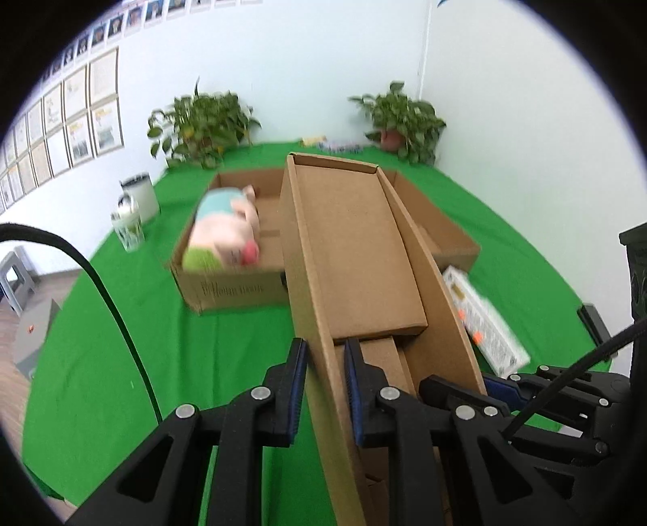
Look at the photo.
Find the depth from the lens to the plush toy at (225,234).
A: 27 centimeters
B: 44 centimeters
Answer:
A: 27 centimeters
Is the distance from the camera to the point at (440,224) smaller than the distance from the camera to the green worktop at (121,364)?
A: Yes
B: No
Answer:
B: No
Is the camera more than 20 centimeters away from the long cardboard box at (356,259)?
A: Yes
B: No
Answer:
B: No
